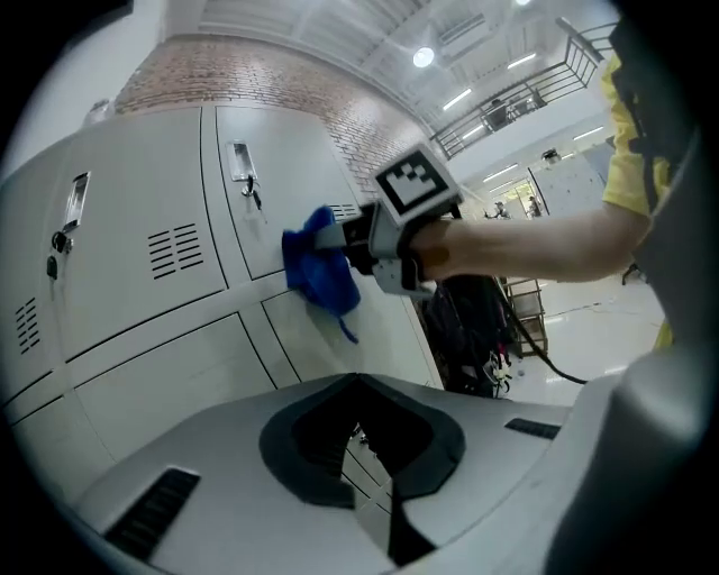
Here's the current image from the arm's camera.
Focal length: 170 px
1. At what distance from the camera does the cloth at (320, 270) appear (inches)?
9.0
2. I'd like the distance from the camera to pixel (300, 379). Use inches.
8.1
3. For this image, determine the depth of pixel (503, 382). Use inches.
39.5
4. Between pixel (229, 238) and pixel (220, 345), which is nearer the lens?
pixel (220, 345)
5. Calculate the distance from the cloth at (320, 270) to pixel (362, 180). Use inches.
45.5
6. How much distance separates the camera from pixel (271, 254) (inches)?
8.9
